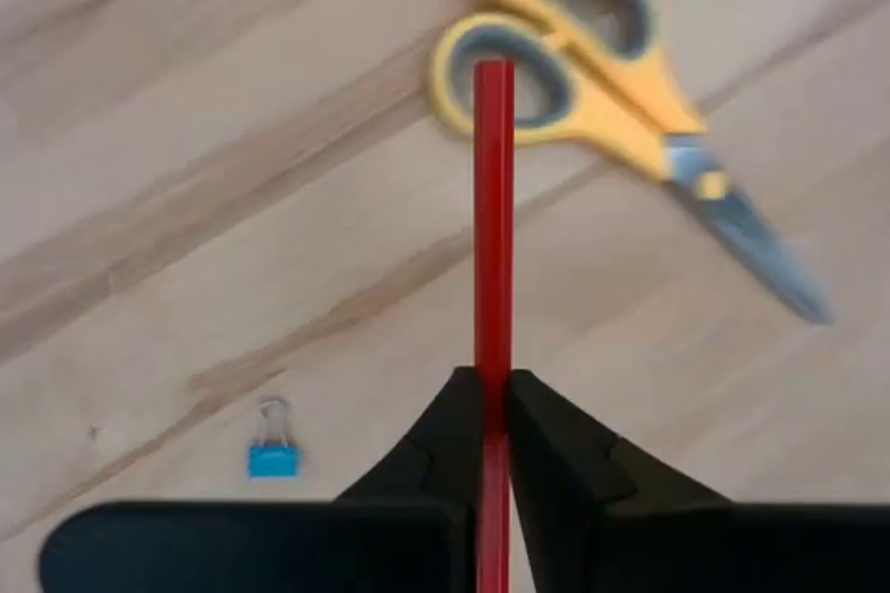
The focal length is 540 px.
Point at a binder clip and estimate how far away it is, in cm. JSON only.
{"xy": [272, 453], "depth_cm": 17.4}
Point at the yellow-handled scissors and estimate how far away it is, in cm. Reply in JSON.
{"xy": [620, 107], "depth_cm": 17.4}
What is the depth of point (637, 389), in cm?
19.9
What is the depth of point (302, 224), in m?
0.168
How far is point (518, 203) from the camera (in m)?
0.180
